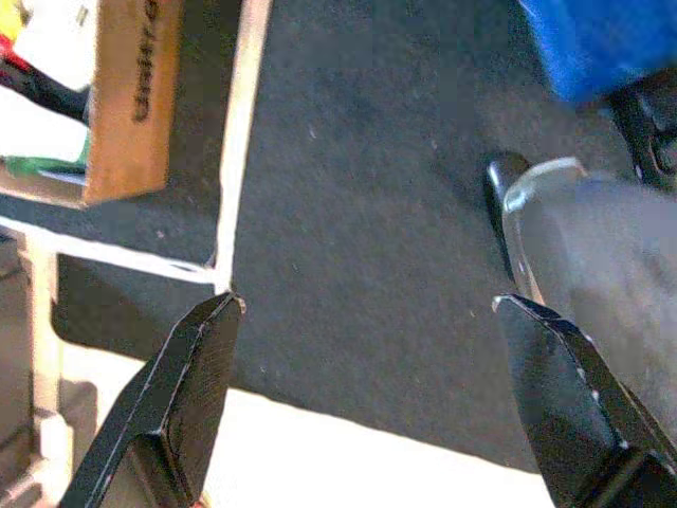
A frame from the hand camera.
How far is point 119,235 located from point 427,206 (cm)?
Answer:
50.5 cm
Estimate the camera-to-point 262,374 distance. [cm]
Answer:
73.2 cm
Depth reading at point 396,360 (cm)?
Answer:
67.8 cm
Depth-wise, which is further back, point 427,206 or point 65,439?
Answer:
point 65,439
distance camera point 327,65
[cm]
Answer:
59.2 cm
